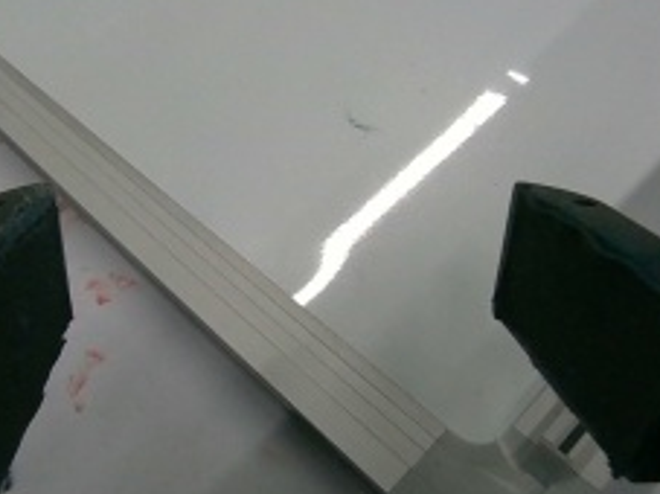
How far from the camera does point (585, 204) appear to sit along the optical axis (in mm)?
99

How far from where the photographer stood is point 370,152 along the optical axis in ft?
0.518

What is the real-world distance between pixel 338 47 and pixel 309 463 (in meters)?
0.112

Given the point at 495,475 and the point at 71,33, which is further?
the point at 71,33

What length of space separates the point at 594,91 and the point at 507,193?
0.120 ft

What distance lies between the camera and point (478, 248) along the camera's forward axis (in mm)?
141

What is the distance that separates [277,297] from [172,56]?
3.53 inches

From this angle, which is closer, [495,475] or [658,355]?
[658,355]

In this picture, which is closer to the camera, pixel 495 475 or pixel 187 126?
pixel 495 475

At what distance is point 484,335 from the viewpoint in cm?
13.1

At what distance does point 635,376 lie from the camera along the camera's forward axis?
0.082m

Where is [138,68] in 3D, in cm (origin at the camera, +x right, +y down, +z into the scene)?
(-5.7, -5.3, 18.3)

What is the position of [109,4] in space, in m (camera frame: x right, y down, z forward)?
(-0.072, -0.079, 0.200)

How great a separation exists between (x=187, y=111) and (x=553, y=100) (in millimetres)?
93

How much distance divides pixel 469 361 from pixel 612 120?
69 millimetres

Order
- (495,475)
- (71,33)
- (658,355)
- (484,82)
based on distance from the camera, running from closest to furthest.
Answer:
(658,355)
(495,475)
(484,82)
(71,33)

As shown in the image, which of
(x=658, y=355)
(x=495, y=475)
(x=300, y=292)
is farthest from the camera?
(x=300, y=292)

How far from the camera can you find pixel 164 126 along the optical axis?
170 mm

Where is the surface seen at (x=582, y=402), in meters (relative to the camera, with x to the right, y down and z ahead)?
(0.035, 0.022, 0.092)

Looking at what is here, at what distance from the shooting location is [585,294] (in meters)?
0.091

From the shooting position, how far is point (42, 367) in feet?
0.304

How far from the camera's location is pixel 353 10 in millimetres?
186

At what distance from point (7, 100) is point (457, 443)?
0.155 m
